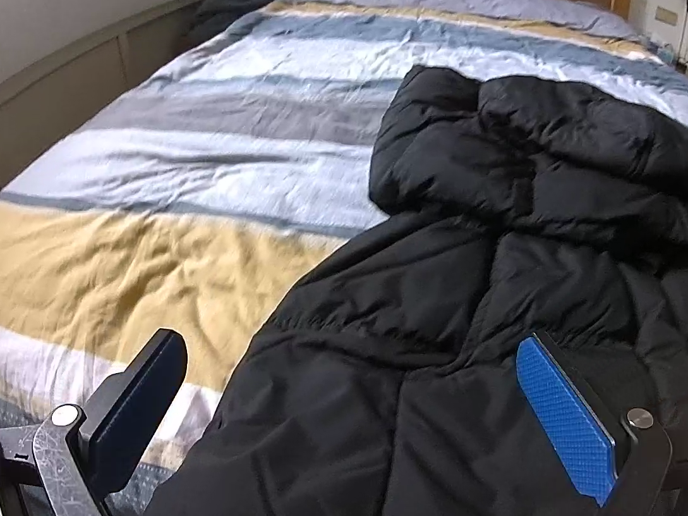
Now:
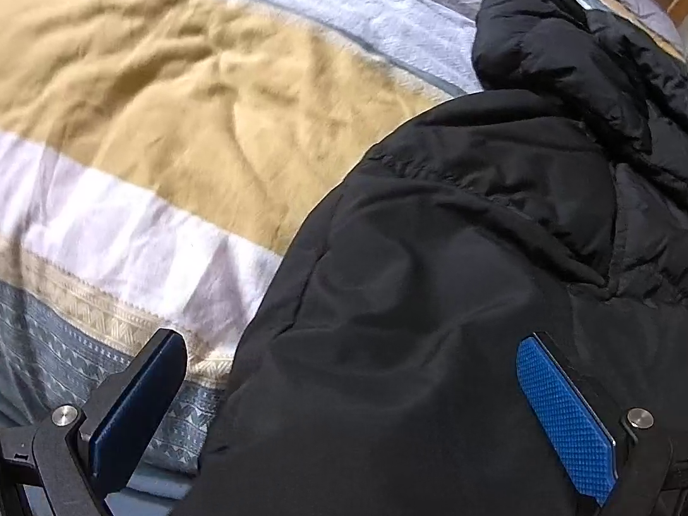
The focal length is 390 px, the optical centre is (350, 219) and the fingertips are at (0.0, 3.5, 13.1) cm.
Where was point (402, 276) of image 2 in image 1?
[265, 397]
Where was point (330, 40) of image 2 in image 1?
[251, 231]
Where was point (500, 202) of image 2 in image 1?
[353, 327]
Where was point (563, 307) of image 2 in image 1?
[390, 395]
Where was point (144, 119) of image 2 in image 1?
[142, 324]
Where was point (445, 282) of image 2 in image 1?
[294, 395]
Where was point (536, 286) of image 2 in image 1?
[356, 386]
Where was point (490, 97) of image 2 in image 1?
[366, 235]
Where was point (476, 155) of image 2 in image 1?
[335, 297]
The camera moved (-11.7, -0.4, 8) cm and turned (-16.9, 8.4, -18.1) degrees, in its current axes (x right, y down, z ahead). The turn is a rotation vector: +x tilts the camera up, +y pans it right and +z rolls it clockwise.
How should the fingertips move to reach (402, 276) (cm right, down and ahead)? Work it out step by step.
Same point in image 1: (265, 397)
Lens distortion: too large to triangulate
Depth by eye ~ 13.6 cm
Right of the camera = (x - centre x) * depth / focal length = (402 - 350) * 13.6 / 390 = 1.8 cm
Down from the camera = (y - centre y) * depth / focal length = (276 - 219) * 13.6 / 390 = 2.0 cm
From the fingertips = (right, down, depth) - fingertips = (1.8, 2.0, 13.6) - (0.0, 3.5, 13.1) = (1.8, -1.5, 0.5) cm
Between the fingers? maybe
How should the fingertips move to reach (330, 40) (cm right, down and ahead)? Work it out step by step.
Same point in image 1: (251, 231)
Lens distortion: large, but it mostly cancels out here
Without the rotation = (251, 231) rotated by (16.9, -8.4, 18.1) degrees = (202, 68)
Shift in x = 202 - 330 = -128 px
Pixels from centre = 202 - 350 = -148 px
Depth = (focal length * move right - pixels from centre * move ahead) / shift = (390 * (-11.7) - (-148) * 8) / (-128) = (-4563 - (-1184)) / (-128) = -3379 / (-128) = 26.4 cm
Right of the camera ~ -1.5 cm
Down from the camera ~ -13.1 cm
From the fingertips = (right, down, depth) - fingertips = (-1.5, -13.1, 26.4) - (0.0, 3.5, 13.1) = (-1.5, -16.6, 13.3) cm
Between the fingers? no
